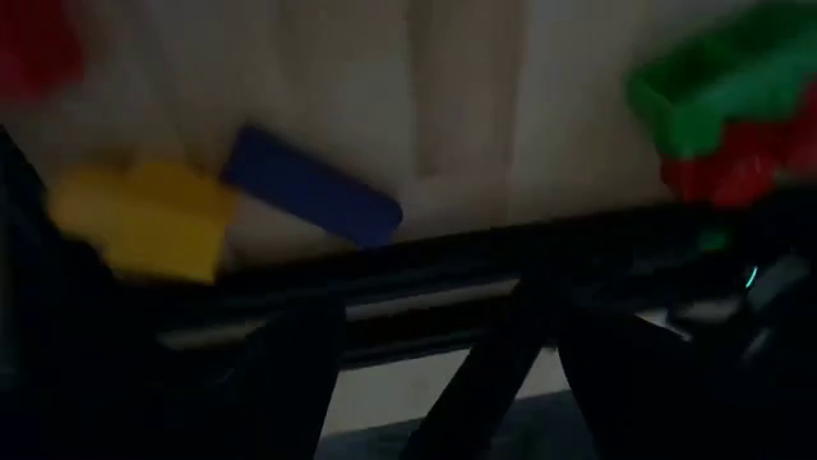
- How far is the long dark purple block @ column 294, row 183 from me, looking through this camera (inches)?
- About 6.7 inches
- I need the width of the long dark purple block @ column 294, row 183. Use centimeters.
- About 2.4 centimeters
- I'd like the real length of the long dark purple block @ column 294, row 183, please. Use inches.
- About 2.9 inches
